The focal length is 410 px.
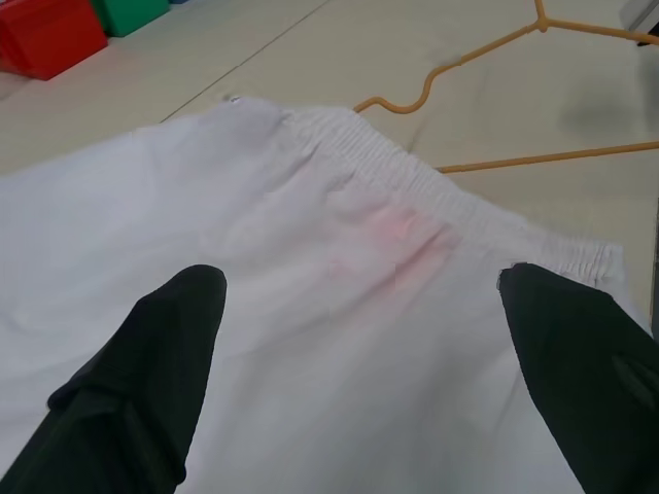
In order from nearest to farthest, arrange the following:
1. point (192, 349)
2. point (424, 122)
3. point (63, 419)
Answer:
point (63, 419) < point (192, 349) < point (424, 122)

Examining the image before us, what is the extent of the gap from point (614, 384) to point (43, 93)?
54.1cm

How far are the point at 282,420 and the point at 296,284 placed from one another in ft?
0.22

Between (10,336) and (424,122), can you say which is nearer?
(10,336)

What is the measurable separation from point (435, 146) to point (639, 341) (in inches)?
10.04

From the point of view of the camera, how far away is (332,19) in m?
0.50

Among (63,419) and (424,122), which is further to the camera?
(424,122)

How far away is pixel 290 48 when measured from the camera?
45.4cm

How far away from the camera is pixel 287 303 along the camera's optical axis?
0.20m

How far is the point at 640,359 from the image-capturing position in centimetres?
6.1

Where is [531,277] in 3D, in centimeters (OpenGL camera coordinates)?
(4.4, -0.6, -8.8)

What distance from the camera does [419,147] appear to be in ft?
0.98

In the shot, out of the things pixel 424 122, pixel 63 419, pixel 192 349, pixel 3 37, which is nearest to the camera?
pixel 63 419

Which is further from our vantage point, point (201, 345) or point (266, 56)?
point (266, 56)

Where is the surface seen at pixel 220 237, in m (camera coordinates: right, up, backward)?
(-0.061, 0.007, -0.229)

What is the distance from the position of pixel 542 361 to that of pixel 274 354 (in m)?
0.13

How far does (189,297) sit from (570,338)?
2.83 inches

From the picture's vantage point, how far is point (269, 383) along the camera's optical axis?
0.600 ft

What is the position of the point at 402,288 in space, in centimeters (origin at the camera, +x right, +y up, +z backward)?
(3.6, -2.0, -20.2)

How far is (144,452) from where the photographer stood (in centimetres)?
6.1

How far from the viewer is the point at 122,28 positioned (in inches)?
20.42

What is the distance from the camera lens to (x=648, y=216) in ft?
0.79
